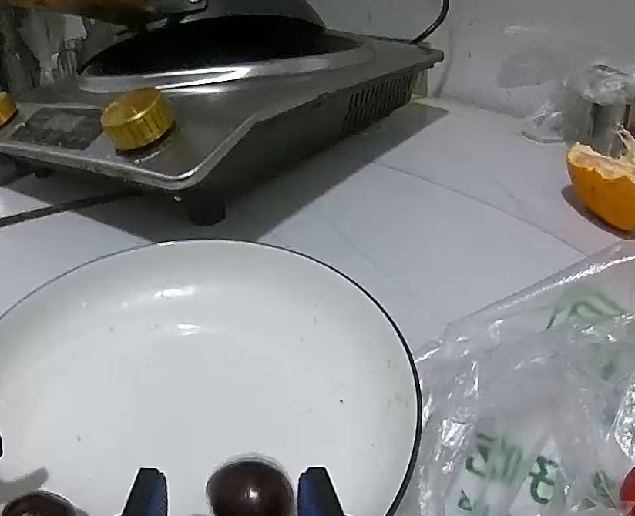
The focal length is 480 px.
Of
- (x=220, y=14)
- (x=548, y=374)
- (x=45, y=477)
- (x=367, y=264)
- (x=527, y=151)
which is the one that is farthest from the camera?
(x=527, y=151)

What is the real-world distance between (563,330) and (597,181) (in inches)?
8.22

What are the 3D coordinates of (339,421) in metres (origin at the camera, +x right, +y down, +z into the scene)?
(0.009, 0.060, 0.168)

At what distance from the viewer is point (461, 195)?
35.6 centimetres

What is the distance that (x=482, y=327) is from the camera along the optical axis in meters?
0.179

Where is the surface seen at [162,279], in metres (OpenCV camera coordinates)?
(-0.075, 0.009, 0.221)

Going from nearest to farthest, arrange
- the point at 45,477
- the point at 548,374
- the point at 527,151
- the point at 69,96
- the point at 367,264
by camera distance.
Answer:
the point at 45,477
the point at 548,374
the point at 367,264
the point at 69,96
the point at 527,151

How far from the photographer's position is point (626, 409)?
0.587ft

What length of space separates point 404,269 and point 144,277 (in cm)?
14.3

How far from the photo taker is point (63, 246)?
0.976 feet

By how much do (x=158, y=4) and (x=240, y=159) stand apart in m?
0.209

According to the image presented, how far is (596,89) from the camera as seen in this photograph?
41.1 cm

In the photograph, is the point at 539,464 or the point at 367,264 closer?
the point at 539,464

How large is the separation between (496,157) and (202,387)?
36.7 cm

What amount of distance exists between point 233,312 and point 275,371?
0.126 feet

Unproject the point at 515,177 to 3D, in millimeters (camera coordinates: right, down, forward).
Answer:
(177, -77, 395)

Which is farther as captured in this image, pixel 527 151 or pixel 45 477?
pixel 527 151

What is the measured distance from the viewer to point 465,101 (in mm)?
604

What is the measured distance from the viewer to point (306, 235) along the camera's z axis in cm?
30.0

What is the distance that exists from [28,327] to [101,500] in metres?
0.094

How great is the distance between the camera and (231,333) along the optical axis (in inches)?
8.21

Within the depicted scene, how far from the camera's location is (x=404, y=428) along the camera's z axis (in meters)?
0.142
